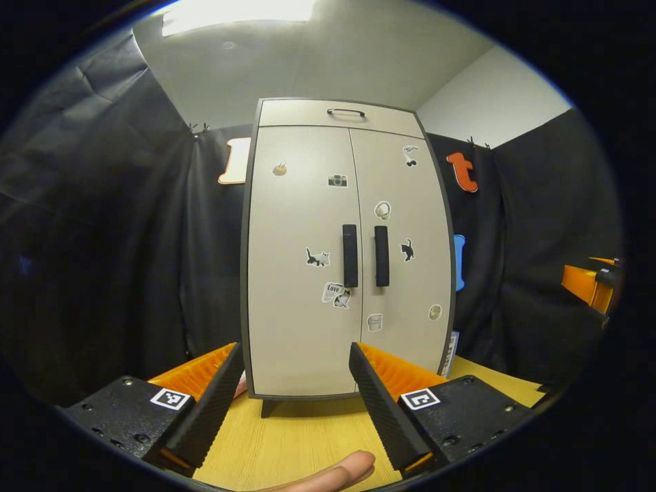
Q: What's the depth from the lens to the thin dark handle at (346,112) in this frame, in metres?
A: 0.539
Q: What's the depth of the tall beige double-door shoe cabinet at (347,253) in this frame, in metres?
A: 0.438
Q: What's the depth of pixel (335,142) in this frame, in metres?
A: 0.512
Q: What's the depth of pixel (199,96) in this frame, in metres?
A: 1.061
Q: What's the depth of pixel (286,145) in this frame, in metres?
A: 0.493
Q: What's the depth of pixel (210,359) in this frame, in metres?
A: 0.103
